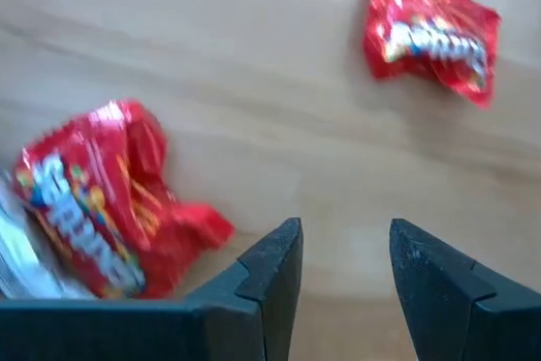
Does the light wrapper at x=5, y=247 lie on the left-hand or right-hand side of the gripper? left
